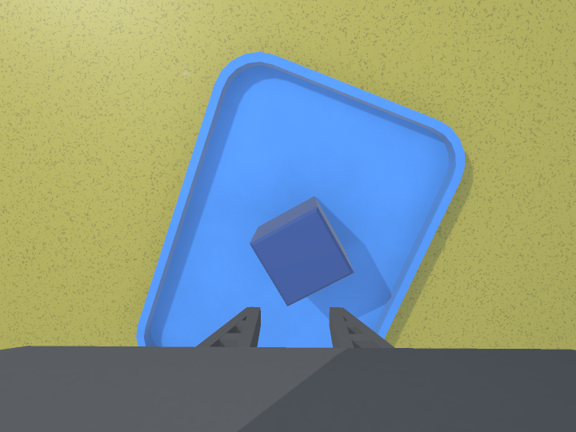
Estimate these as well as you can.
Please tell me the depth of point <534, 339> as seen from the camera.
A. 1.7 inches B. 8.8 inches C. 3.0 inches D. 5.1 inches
B
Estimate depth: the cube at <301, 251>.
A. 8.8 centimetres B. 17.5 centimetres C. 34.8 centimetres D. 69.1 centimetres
B
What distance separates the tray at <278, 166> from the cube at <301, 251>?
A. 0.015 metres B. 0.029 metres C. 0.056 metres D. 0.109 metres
C
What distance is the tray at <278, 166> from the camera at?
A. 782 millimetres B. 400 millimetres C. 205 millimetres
C
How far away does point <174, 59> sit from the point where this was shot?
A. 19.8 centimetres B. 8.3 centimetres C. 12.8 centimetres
A
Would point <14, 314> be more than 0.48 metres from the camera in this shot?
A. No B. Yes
A
